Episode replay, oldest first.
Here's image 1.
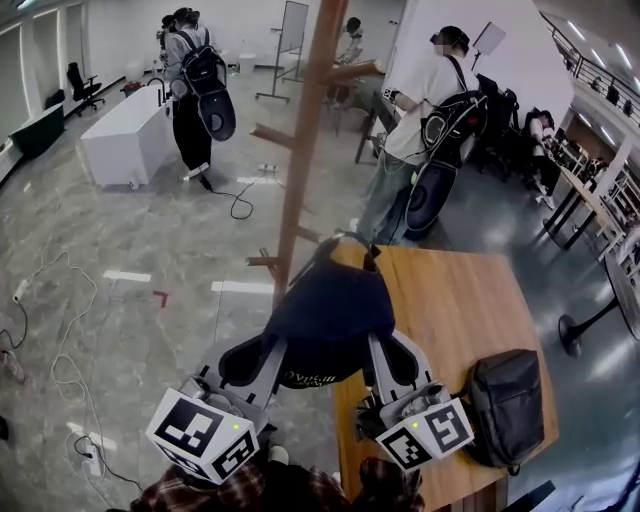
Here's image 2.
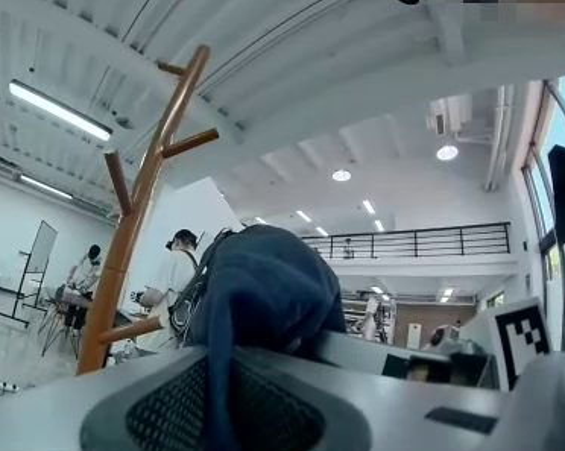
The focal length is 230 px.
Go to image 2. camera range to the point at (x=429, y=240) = 7.03 m
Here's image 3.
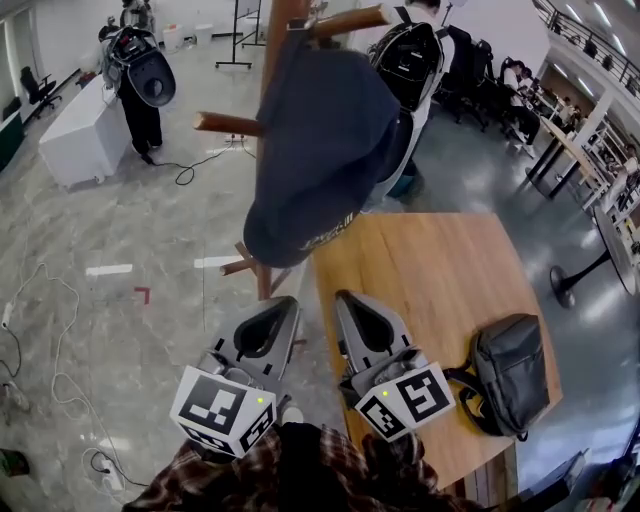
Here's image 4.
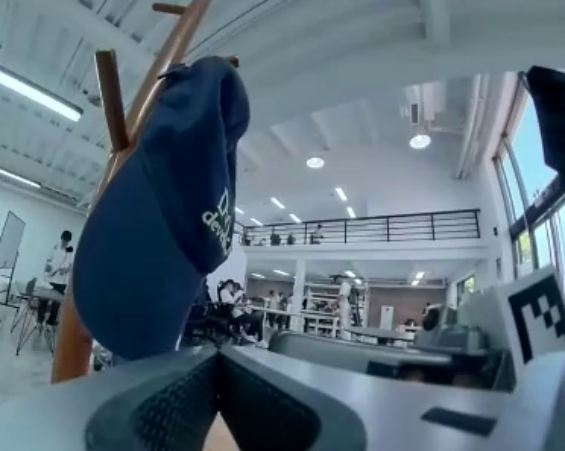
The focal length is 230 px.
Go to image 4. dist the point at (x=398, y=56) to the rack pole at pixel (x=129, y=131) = 1.97 m
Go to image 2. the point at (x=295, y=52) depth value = 1.52 m
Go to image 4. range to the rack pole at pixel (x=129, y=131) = 0.18 m
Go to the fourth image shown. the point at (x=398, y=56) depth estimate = 1.45 m
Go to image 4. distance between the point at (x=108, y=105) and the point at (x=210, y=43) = 1.88 m
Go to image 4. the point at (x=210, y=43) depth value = 1.44 m
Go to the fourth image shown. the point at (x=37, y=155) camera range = 2.53 m
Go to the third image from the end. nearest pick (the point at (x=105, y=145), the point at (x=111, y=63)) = the point at (x=111, y=63)
